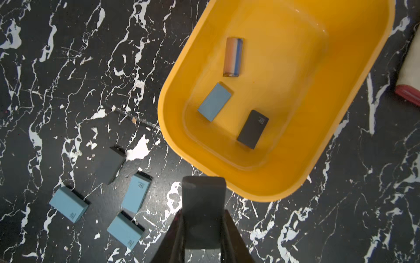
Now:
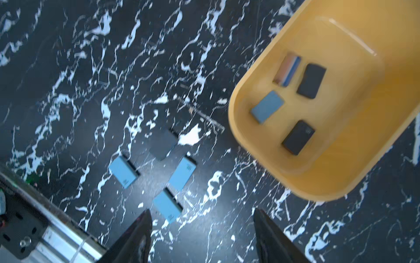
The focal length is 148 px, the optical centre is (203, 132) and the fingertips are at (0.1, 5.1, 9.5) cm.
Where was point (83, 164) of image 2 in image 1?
[22, 205]
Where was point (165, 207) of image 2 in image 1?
[123, 233]
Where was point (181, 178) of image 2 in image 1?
[134, 199]
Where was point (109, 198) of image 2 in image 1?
[59, 236]
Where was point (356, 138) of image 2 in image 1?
[308, 121]
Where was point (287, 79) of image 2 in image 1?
[233, 66]
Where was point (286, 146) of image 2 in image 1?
[242, 141]
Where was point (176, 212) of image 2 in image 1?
[136, 235]
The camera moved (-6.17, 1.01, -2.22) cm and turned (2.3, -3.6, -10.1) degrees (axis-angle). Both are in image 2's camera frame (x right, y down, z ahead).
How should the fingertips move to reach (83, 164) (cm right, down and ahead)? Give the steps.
In image 1: (22, 205)
Lens distortion: small
Without the rotation = (22, 205) rotated by (-2.3, 3.6, 10.1) degrees = (31, 176)
Shift in x = 31 − 83 = -52 px
Pixels from centre = 31 − 203 = -172 px
Depth = (focal length × move right − pixels from centre × move ahead) / shift = (148 × (-6.17) − (-172) × (-2.22)) / (-52) = (-913.16 − 381.84) / (-52) = -1295 / (-52) = 24.9 cm
Right of the camera ≈ -20.3 cm
Down from the camera ≈ 5.1 cm
From the fingertips = (right, down, depth) − fingertips = (-20.3, 5.1, 24.9) − (0.1, 5.1, 9.5) = (-20.4, 0.0, 15.4) cm
Between the fingers? no
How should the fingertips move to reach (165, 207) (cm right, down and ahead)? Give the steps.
In image 1: (123, 233)
Lens distortion: small
Without the rotation = (123, 233) rotated by (-2.3, 3.6, 10.1) degrees = (116, 223)
Shift in x = 116 − 165 = -49 px
Pixels from centre = 116 − 203 = -87 px
Depth = (focal length × move right − pixels from centre × move ahead) / shift = (148 × (-6.17) − (-87) × (-2.22)) / (-49) = (-913.16 − 193.14) / (-49) = -1106.3 / (-49) = 22.6 cm
Right of the camera ≈ -5.9 cm
Down from the camera ≈ 10.8 cm
From the fingertips = (right, down, depth) − fingertips = (-5.9, 10.8, 22.6) − (0.1, 5.1, 9.5) = (-6.0, 5.7, 13.1) cm
Between the fingers? no
